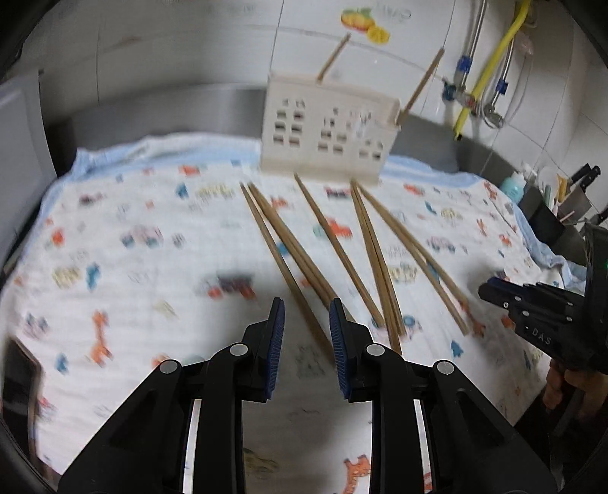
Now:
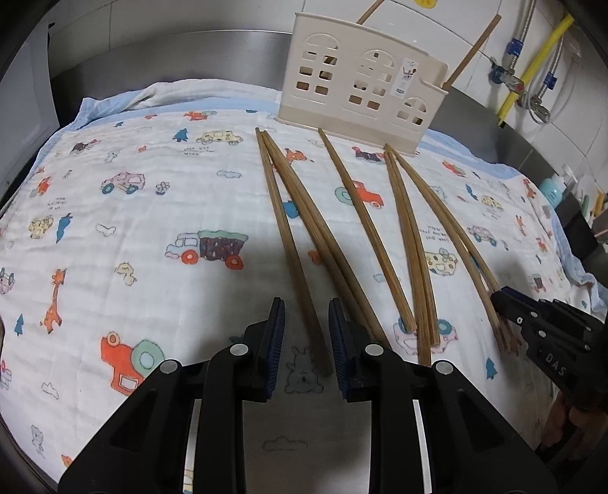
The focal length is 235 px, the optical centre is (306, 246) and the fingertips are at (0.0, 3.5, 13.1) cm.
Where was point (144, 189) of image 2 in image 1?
[163, 241]
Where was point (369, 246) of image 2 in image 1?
[344, 269]
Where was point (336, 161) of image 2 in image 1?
[311, 203]
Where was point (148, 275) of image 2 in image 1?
[185, 310]
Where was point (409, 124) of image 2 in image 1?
[369, 160]
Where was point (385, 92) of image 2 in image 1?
[347, 137]
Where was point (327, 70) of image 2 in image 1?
[297, 126]
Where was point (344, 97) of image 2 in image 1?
[313, 146]
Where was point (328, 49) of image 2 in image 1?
[297, 109]
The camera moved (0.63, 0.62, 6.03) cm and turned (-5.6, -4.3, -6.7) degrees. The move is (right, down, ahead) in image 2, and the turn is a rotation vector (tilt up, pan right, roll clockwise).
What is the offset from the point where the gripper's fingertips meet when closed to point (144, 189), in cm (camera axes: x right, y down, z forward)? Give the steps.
Match in image 1: (163, 241)
Lens distortion: too large to triangulate
Depth ~ 15.7 cm
Right of the camera ~ -13.5 cm
Down from the camera ~ -4.7 cm
Offset = (right, down, depth) - fingertips = (-13.5, -4.7, 15.7) - (0.0, 3.5, 13.1) = (-13.5, -8.2, 2.6) cm
Between the fingers? no
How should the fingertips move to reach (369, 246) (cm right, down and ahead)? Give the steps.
Match in image 1: (344, 269)
Lens distortion: small
Without the rotation = (344, 269) rotated by (5.6, 4.3, 6.7) degrees = (360, 252)
Shift in x = 360 - 369 = -9 px, too small to triangulate
Depth ~ 16.9 cm
Right of the camera ~ 4.7 cm
Down from the camera ~ 0.1 cm
Offset = (right, down, depth) - fingertips = (4.7, 0.1, 16.9) - (0.0, 3.5, 13.1) = (4.7, -3.4, 3.8) cm
Between the fingers? no
